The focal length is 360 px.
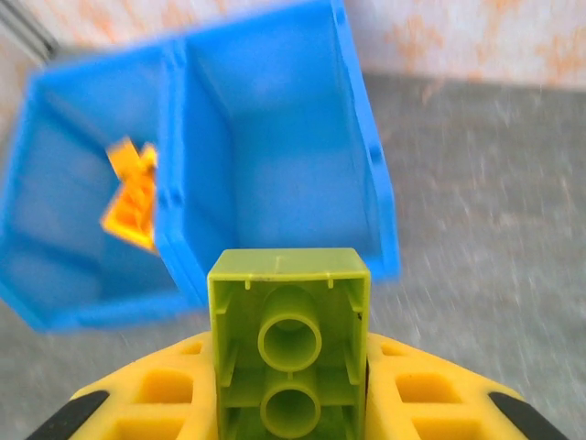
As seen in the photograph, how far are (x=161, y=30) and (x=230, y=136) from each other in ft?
0.69

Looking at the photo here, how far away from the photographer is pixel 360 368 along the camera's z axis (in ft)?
0.23

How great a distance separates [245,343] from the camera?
0.08 metres

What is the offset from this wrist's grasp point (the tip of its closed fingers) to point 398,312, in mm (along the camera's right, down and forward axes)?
(86, 45, 207)

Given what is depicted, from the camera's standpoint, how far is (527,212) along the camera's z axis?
31.1 cm

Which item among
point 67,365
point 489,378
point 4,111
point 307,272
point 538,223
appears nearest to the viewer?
point 307,272

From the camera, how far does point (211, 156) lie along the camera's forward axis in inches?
12.68

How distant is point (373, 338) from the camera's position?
8.5 cm

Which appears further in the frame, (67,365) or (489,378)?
(67,365)

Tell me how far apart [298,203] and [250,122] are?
12.0 centimetres

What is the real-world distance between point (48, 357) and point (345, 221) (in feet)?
1.04

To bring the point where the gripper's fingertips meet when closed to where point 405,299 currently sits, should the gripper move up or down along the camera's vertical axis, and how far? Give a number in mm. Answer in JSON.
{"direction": "down", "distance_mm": 35}

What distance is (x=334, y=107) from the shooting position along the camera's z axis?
0.39 meters

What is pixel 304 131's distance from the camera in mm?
387

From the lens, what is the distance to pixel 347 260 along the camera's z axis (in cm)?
8.1

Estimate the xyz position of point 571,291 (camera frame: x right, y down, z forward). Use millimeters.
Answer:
(218, 59, 281)

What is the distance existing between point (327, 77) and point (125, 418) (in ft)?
1.19

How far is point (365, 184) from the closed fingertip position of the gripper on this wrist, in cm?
20.6

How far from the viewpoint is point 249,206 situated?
364 mm

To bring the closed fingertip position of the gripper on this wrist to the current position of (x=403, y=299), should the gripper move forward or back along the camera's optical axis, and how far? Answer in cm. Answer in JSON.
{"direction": "forward", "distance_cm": 21.1}

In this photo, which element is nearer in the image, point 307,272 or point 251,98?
point 307,272

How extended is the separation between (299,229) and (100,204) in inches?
8.72

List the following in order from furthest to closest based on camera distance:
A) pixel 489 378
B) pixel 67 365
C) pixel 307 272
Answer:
pixel 67 365
pixel 489 378
pixel 307 272

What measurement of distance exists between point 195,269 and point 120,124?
0.783ft

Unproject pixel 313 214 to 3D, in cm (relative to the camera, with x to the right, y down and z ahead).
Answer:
(1.6, -0.2, 34.7)

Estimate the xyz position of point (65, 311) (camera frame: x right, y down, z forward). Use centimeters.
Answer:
(-19.7, 8.0, 30.2)

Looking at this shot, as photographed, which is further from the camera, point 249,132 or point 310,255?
point 249,132
